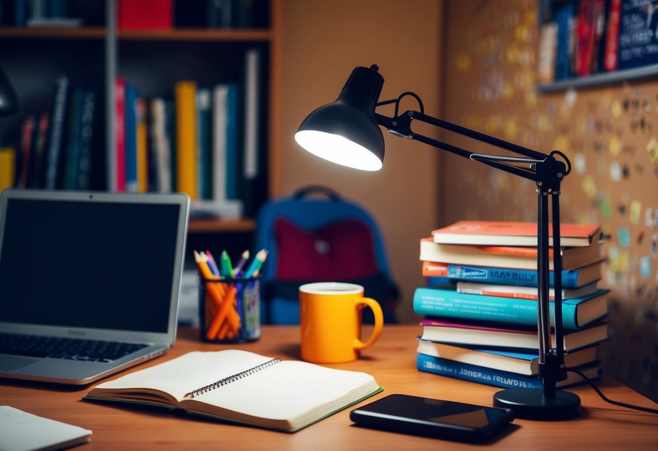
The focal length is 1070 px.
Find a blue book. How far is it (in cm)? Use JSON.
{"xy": [505, 306], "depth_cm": 119.0}
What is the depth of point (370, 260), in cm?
211.5
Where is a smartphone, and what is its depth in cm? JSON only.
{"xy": [432, 418], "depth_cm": 104.7}
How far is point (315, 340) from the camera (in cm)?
127.9
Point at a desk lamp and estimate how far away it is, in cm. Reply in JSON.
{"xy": [547, 172], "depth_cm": 110.1}
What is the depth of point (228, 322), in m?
1.375
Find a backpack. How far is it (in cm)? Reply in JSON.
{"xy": [319, 252], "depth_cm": 212.5}
